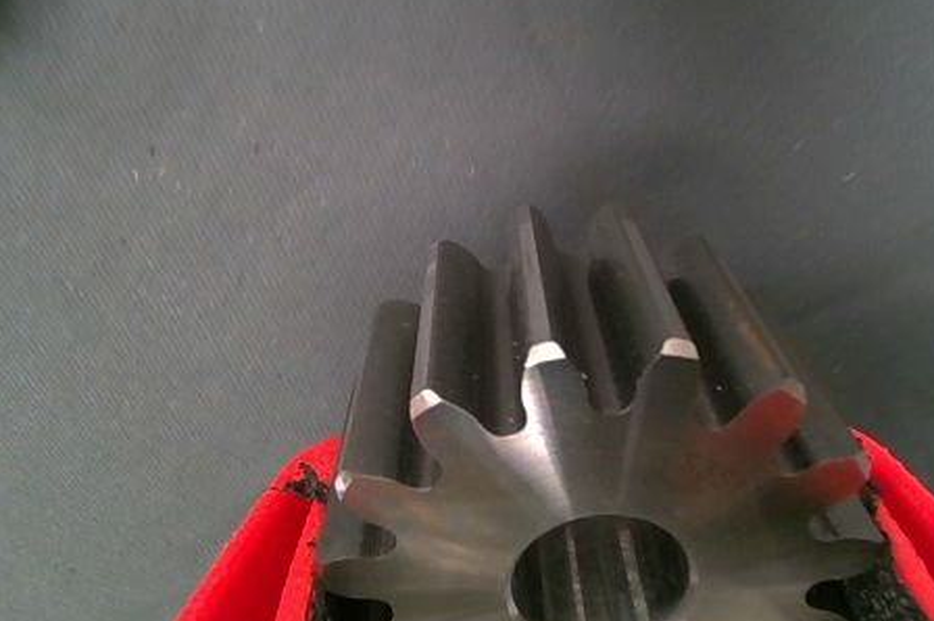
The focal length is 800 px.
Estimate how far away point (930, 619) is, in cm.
6.4
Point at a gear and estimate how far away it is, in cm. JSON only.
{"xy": [595, 536], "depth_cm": 7.9}
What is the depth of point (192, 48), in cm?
11.9
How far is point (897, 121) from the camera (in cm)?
12.4
